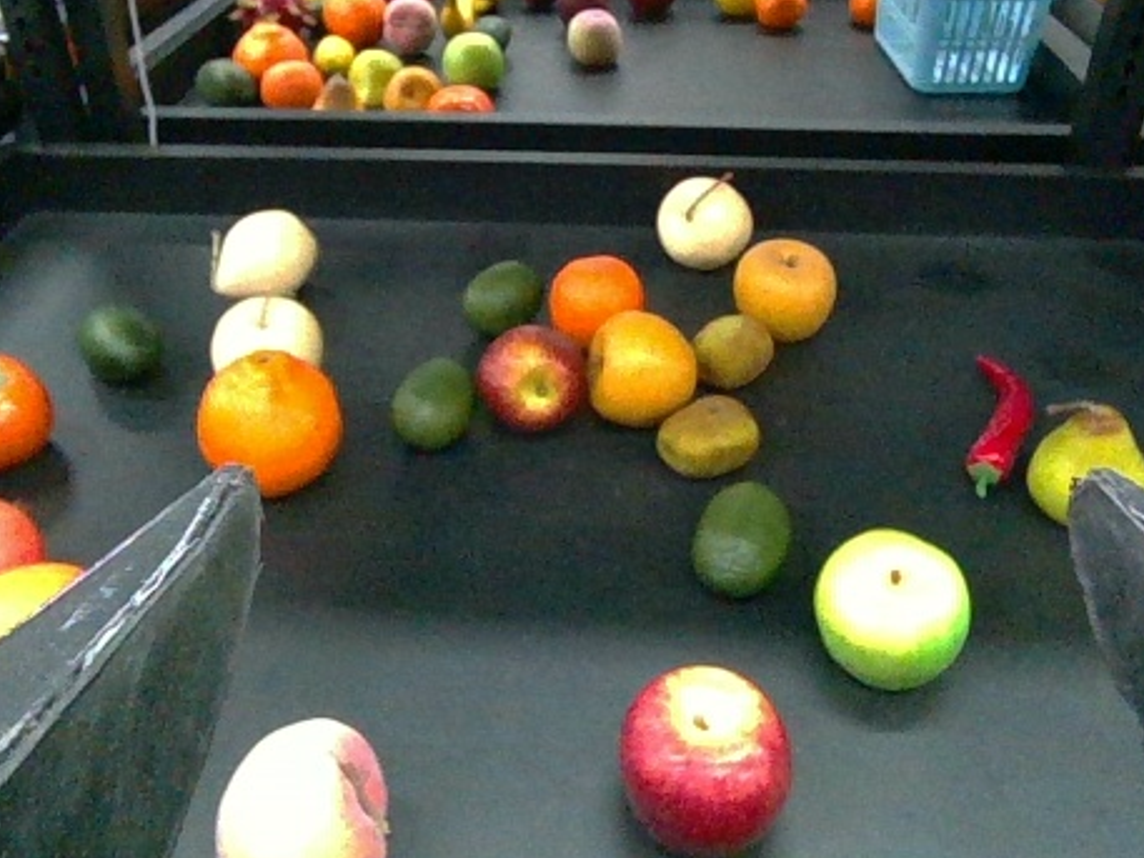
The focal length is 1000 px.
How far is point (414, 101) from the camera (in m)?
1.374
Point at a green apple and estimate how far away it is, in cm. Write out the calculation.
Pixel: (889, 594)
Opposite edges: (856, 678), (925, 542)
Size in pixels = √((925 − 856)² + (678 − 542)²) = 153 px
Physical size ≈ 8.7 cm
Distance = focal length × physical size ÷ size in pixels = 1000 × 8.7 ÷ 153 = 56.9 cm
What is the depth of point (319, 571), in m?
0.639
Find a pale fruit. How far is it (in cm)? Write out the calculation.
Pixel: (266, 256)
Opposite edges: (219, 253), (316, 253)
Size in pixels = 316 − 219 = 97 px
Physical size ≈ 8.5 cm
Distance = focal length × physical size ÷ size in pixels = 1000 × 8.5 ÷ 97 = 87.6 cm
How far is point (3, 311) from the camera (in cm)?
90.3
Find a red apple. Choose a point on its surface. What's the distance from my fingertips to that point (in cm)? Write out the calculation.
Where the fingertips would meet: pixel (654, 506), depth ≈ 10.0 cm
Red apple: pixel (707, 756), depth ≈ 46.3 cm
Ahead = object depth − fingertip depth = 46.3 − 10.0 = 36.3 cm
Right of the fingertips ≈ 5.3 cm
Down from the fingertips ≈ 19.9 cm
Straight-line distance = √(ahead² + right² + down²) = √(36.3² + 5.3² + 19.9²) = 41.7 cm
